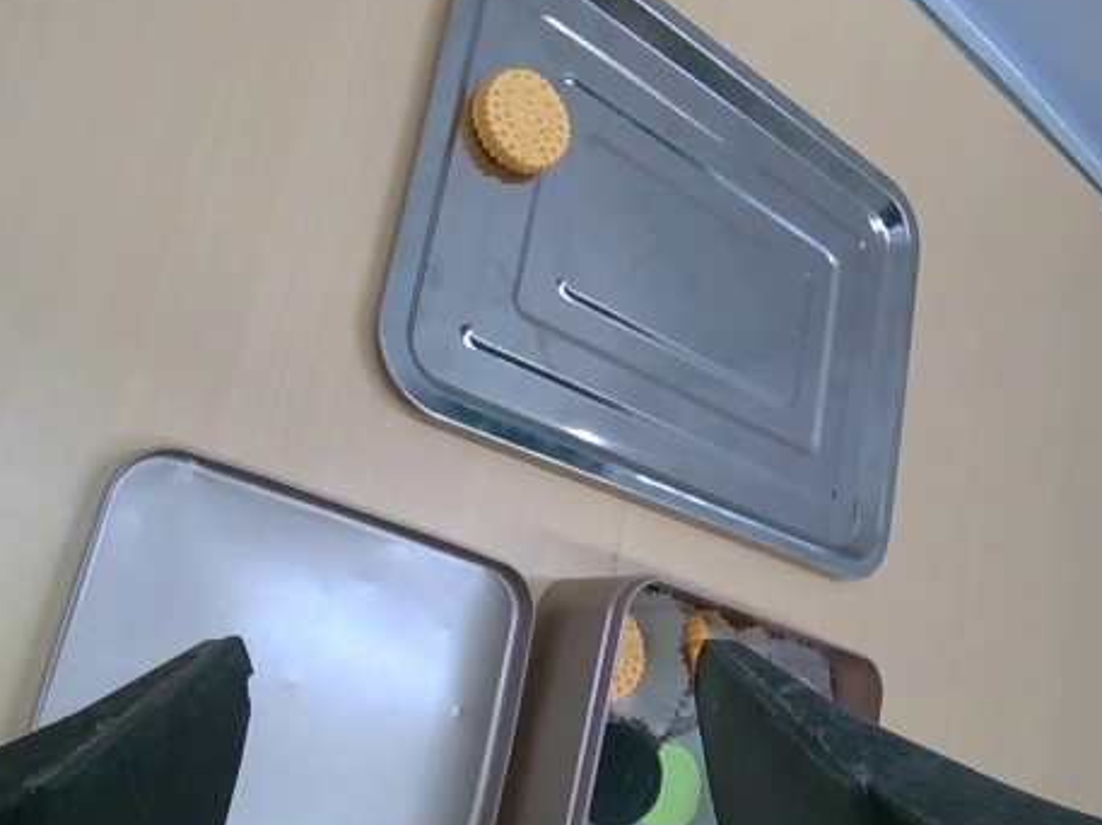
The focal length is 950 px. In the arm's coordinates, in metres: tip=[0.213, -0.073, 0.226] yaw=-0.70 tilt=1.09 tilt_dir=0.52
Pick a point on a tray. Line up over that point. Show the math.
Tray: pixel (387, 638)
Going straight down, the gripper lands at: (152, 652)
Offset right in the image: about 0.093 m
Offset up in the image: about 0.005 m
Image right, in the arm's axes = (cos(yaw), sin(yaw)) = (cos(-0.70), sin(-0.70)) = (0.765, -0.644)
Image up, in the arm's axes = (-sin(yaw), cos(yaw)) = (0.644, 0.765)
Move = offset right * image right + offset up * image up = 0.093 * (0.765, -0.644) + 0.005 * (0.644, 0.765) = (0.074, -0.056) m
Goal = tip + move = (0.213, -0.073) + (0.074, -0.056) = (0.287, -0.129) m
Length of the move = sqrt(0.074^2 + (-0.056)^2) = 0.093 m
Already lined up (within 0.02 m)? 0.093 >= 0.02, so no
